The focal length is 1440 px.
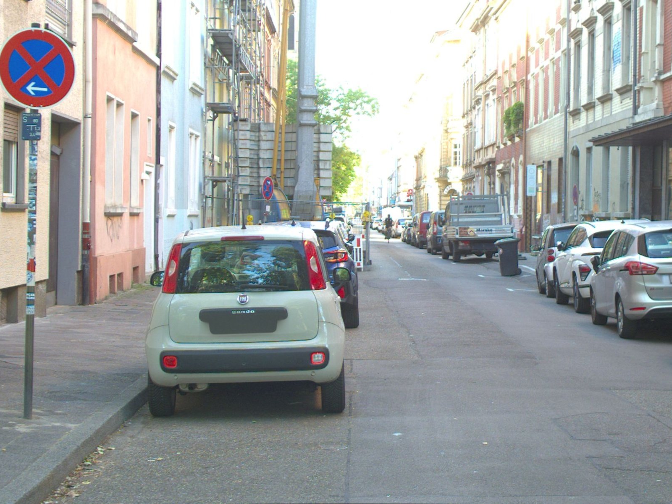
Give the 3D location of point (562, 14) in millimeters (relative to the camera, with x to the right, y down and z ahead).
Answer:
(8769, -9125, 55702)

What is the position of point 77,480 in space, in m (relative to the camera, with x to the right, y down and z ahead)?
(-1.61, 1.41, 8.95)

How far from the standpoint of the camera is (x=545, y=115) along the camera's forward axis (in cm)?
6129

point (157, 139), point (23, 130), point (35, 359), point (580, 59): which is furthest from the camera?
point (580, 59)

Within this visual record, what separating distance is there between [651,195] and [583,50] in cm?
1355

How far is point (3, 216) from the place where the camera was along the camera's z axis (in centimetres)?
1737

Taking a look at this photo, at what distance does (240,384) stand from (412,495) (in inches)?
126

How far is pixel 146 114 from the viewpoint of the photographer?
2953 cm

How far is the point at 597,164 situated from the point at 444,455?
38.0 metres

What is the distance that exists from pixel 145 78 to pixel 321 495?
20.6 m

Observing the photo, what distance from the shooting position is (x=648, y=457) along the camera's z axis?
31.4 feet

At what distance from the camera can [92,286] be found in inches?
925

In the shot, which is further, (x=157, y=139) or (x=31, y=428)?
(x=157, y=139)

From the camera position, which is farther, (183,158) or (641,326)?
(183,158)

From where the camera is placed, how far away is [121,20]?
24.3 m

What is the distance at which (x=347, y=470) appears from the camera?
929 cm

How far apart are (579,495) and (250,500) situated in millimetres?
1928

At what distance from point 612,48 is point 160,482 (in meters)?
37.6

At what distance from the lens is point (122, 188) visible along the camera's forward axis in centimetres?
2552

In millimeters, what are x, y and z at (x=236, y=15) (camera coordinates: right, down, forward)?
(-3386, -7982, 48938)

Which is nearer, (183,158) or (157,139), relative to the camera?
(157,139)

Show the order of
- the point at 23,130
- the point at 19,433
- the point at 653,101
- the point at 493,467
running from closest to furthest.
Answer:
the point at 493,467 → the point at 19,433 → the point at 23,130 → the point at 653,101

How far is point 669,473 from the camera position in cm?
905
